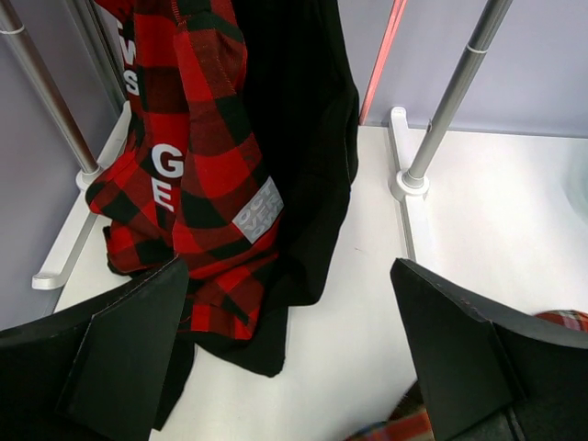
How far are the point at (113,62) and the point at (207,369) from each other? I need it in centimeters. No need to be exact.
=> 52
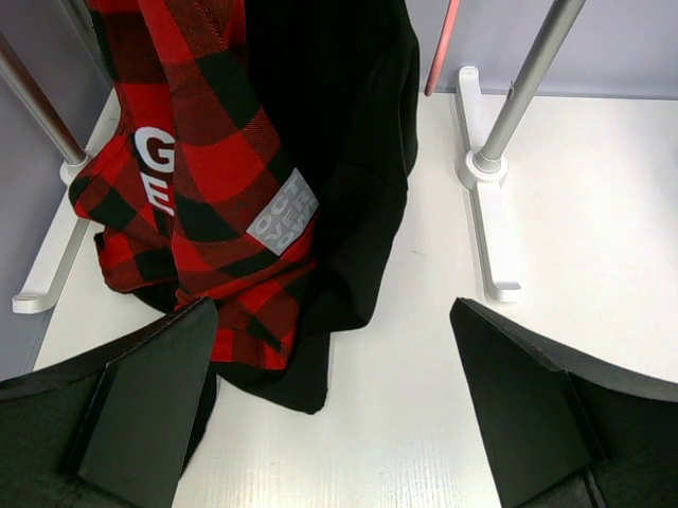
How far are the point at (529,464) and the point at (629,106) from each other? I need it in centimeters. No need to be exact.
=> 71
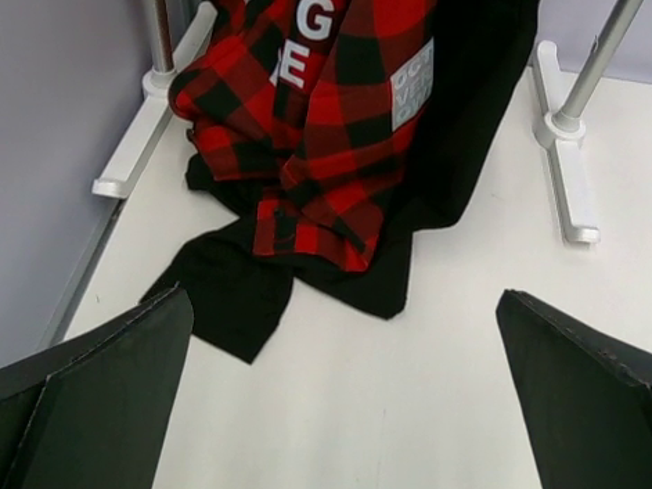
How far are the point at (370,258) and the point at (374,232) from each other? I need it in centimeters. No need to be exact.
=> 3
